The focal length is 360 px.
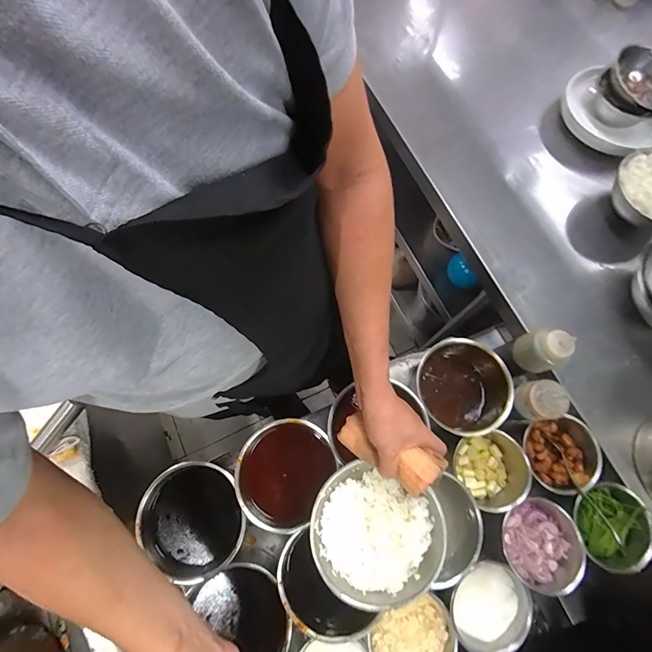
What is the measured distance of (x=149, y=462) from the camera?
0.990m

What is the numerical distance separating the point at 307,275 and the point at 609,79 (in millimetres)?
850

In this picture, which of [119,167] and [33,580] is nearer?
[119,167]

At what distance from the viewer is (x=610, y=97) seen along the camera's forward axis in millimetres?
757

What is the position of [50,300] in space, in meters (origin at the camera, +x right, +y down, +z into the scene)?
(-0.143, -0.013, 0.190)

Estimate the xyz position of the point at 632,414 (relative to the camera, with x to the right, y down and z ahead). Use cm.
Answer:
(52.7, 15.3, 62.6)

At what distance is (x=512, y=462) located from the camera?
2.127ft

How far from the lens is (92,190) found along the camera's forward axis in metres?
0.166

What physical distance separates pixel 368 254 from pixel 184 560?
529 mm

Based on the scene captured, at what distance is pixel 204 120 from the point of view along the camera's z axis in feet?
0.625

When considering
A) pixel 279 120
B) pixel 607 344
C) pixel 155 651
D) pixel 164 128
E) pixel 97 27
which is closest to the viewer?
pixel 97 27

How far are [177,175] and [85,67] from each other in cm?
6.5

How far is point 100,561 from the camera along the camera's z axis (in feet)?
1.220

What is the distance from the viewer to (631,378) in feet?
2.117

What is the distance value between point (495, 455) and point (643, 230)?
49.9 cm

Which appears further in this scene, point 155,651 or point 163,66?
point 155,651

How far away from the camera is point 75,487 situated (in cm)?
38.4

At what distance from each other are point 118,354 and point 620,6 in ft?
4.768

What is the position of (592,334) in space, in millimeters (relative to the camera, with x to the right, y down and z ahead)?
(495, 16, 676)

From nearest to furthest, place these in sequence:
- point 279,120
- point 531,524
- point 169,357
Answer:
1. point 279,120
2. point 169,357
3. point 531,524

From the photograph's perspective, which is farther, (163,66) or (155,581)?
(155,581)

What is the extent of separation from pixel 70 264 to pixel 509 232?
2.486 feet

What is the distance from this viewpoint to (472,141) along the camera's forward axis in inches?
31.85
